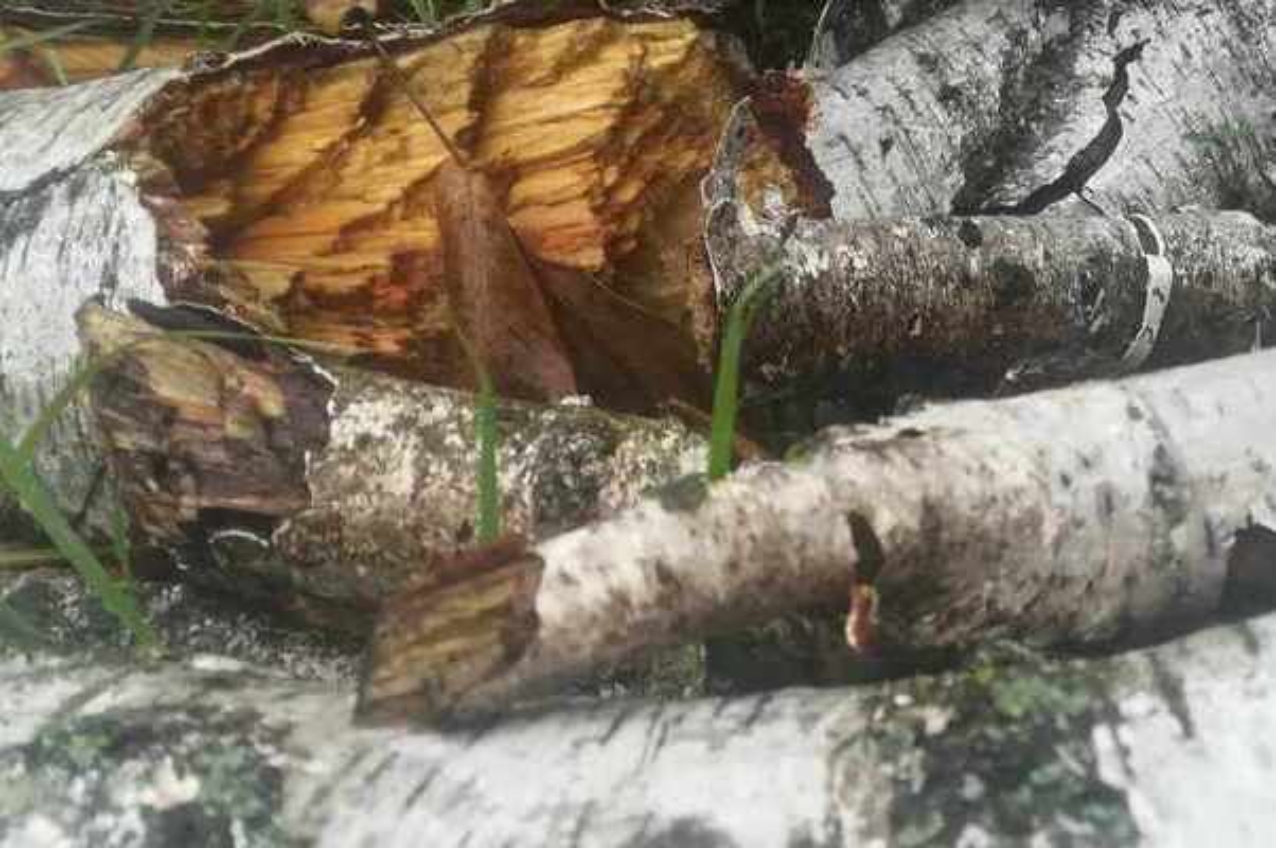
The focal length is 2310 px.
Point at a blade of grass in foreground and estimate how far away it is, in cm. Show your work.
Position in the image: (732, 369)
Edge pixels: (711, 480), (759, 272)
Apparent size = √((759 − 711)² + (480 − 272)²) = 213 px
True size ≈ 6.5 cm
Depth = focal length × true size / apparent size = 2310 × 6.5 / 213 = 70.5 cm
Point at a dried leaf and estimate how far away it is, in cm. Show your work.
Position in the image: (497, 291)
Edge pixels: (444, 164), (543, 399)
Apparent size = √((543 − 444)² + (399 − 164)²) = 255 px
True size ≈ 8.8 cm
Depth = focal length × true size / apparent size = 2310 × 8.8 / 255 = 79.7 cm
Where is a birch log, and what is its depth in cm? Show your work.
Position in the image: (340, 467)
Edge pixels: (102, 442), (700, 467)
Apparent size = √((700 − 102)² + (467 − 442)²) = 599 px
True size ≈ 19.4 cm
Depth = focal length × true size / apparent size = 2310 × 19.4 / 599 = 74.8 cm
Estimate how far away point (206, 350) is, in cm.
74.9
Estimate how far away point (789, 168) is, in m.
0.824
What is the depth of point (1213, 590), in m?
0.690
